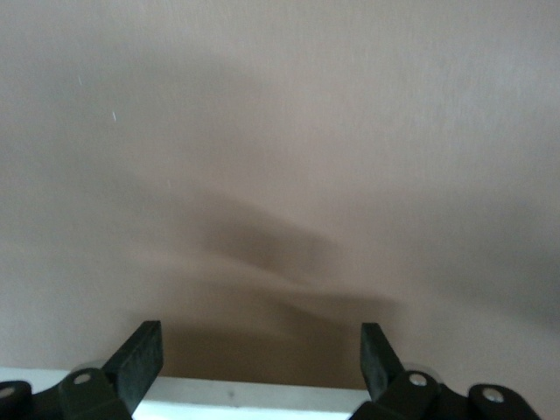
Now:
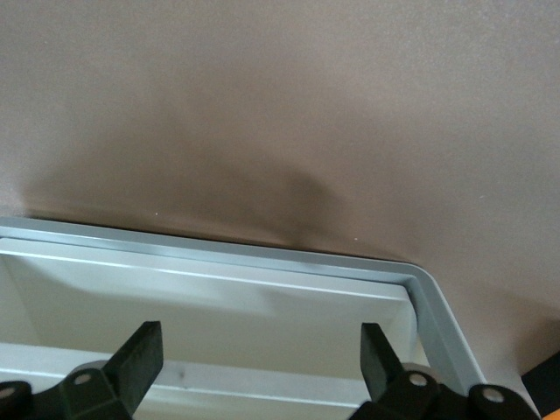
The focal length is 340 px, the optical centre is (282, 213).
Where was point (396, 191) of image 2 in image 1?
hidden
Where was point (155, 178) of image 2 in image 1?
[196, 364]
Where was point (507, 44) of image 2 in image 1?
[450, 266]
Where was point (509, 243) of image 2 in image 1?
hidden
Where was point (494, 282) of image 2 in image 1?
out of view
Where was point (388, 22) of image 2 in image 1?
[364, 258]
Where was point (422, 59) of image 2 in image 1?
[392, 278]
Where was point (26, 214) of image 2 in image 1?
hidden
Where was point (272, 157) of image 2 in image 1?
[289, 346]
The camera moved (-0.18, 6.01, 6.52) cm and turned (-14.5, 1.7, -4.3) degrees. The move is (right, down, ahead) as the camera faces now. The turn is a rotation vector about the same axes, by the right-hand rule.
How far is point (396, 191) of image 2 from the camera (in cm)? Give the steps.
Match in image 1: hidden, so can't triangulate
Depth ≈ 19.0 cm
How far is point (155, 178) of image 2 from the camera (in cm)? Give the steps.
Match in image 1: (196, 364)
Lens distortion: small
With the camera's turn undone = (196, 364) rotated by (14.5, -1.7, 4.3) degrees = (184, 264)
Shift in y = 264 - 178 = 86 px
Pixels from centre = 264 - 213 = 51 px
Depth = (focal length * move down - pixels from centre * move ahead) / shift = (340 * 6.01 - 51 * 6.52) / 86 = (2043.4 - 332.52) / 86 = 1710.88 / 86 = 19.9 cm
